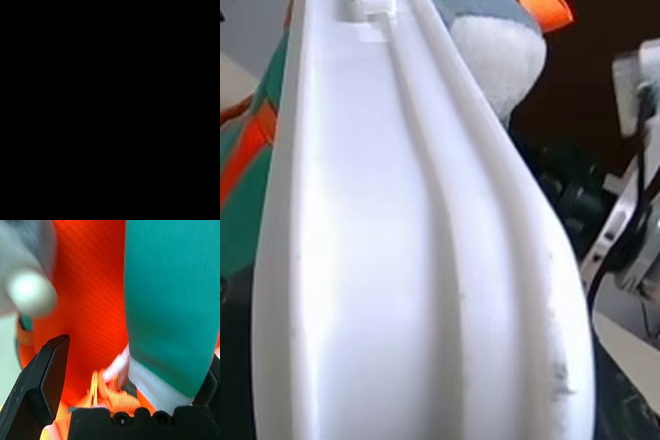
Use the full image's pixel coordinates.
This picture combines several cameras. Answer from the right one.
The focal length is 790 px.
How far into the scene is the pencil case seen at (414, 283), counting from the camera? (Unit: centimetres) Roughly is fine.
8 centimetres

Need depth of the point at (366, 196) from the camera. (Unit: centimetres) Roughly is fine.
9 centimetres

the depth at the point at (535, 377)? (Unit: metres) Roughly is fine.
0.08 metres

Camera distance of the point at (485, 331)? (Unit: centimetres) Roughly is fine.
8 centimetres

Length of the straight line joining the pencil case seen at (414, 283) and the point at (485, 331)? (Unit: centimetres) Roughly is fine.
1 centimetre

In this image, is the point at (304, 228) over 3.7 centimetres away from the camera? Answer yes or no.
yes

